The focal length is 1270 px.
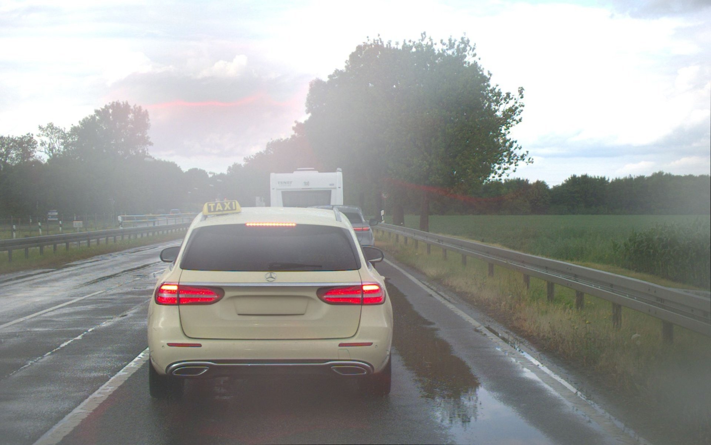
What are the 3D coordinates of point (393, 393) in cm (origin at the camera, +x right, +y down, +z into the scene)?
(28, 120, 870)

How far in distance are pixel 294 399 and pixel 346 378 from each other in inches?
15.4

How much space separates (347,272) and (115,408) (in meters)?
2.07

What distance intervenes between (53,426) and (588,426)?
11.9ft

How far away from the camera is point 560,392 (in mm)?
10259

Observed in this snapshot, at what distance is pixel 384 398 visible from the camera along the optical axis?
8.70 m

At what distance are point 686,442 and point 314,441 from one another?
2354 millimetres

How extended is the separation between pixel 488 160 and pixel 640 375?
180 feet

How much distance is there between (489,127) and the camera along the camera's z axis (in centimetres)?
6809

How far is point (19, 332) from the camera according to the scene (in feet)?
50.5

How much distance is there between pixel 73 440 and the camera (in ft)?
26.5

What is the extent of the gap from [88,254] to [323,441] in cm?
3290

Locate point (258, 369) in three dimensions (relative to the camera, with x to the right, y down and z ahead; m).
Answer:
(-0.64, 1.02, 8.61)

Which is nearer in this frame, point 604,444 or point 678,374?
point 604,444

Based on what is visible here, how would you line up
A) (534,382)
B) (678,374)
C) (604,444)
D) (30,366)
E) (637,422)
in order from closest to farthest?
(604,444) < (637,422) < (678,374) < (534,382) < (30,366)

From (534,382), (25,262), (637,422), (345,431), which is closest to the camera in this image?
(345,431)

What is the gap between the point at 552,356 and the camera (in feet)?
40.8

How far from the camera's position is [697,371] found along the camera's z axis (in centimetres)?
1026

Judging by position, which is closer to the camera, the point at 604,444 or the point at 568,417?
the point at 604,444

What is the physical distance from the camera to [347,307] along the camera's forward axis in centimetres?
873

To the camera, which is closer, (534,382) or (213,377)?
(213,377)

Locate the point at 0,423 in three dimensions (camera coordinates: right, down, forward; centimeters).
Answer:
(-242, 140, 872)

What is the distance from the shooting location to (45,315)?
17768 mm
